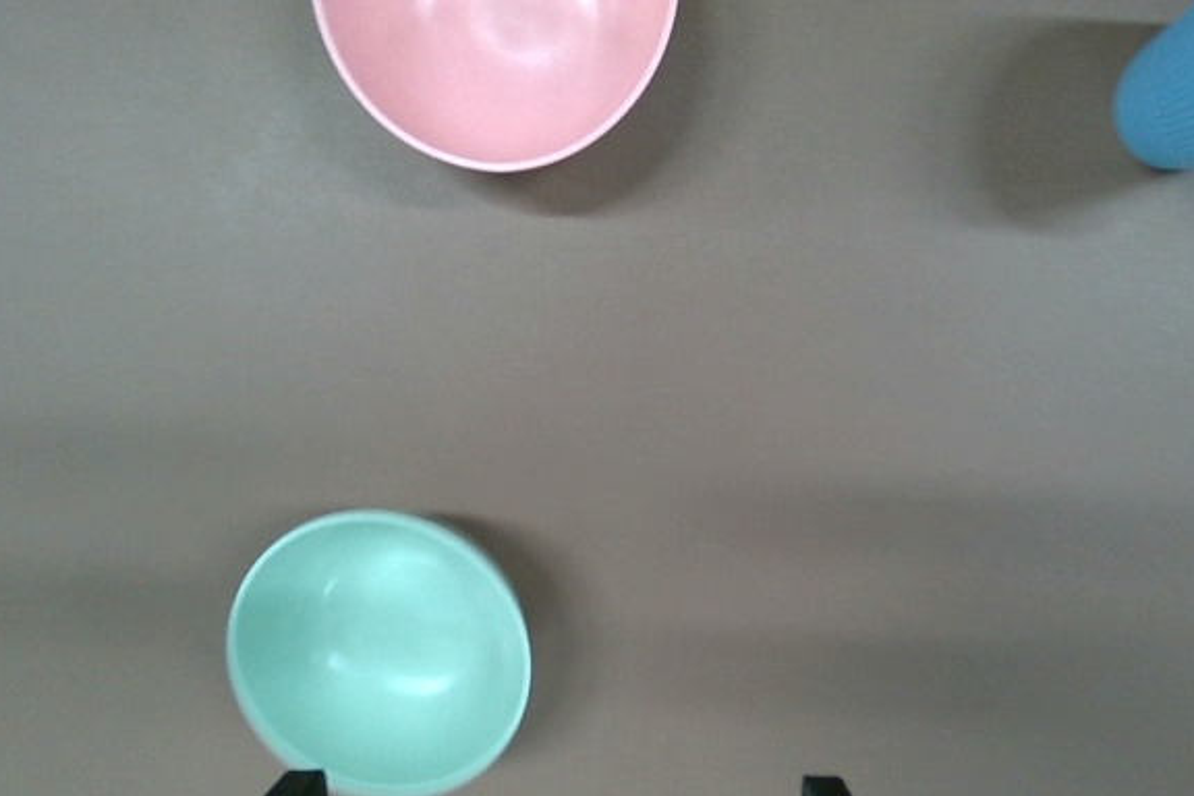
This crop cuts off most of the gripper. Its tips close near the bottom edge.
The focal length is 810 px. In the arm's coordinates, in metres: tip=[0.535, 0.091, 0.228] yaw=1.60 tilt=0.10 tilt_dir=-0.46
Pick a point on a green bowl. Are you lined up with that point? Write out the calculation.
Green bowl: pixel (378, 633)
Going straight down, the gripper lands at: (618, 529)
Offset right in the picture ~ -0.122 m
Offset up in the picture ~ -0.052 m
Picture right, in the arm's axes = (cos(yaw), sin(yaw)) = (cos(1.60), sin(1.60)) = (-0.029, 1.000)
Picture up, in the arm's axes = (-sin(yaw), cos(yaw)) = (-1.000, -0.029)
Move = offset right * picture right + offset up * picture up = -0.122 * (-0.029, 1.000) + (-0.052) * (-1.000, -0.029) = (0.056, -0.120) m
Goal = tip + move = (0.535, 0.091) + (0.056, -0.120) = (0.591, -0.029) m
Length of the move = sqrt(0.056**2 + (-0.120)**2) = 0.132 m
Lined up (within 0.02 m)? 0.132 >= 0.02, so no
